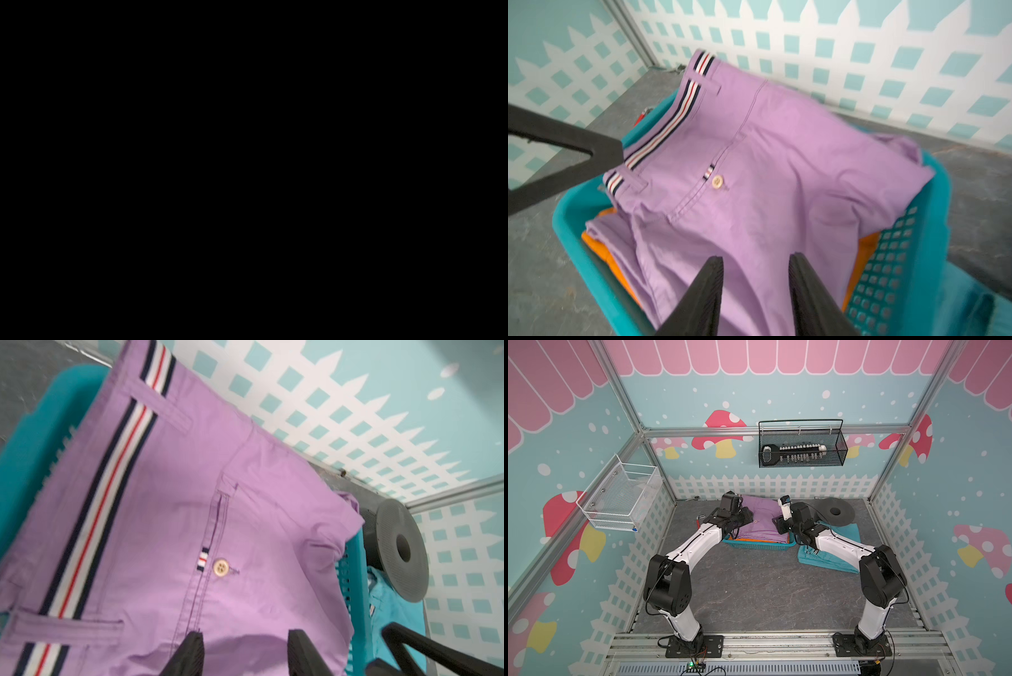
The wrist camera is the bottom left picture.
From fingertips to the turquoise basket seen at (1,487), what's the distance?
~0.161 meters

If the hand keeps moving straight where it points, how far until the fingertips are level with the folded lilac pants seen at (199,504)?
~0.118 meters

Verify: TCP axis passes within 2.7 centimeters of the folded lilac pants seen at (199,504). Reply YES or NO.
NO

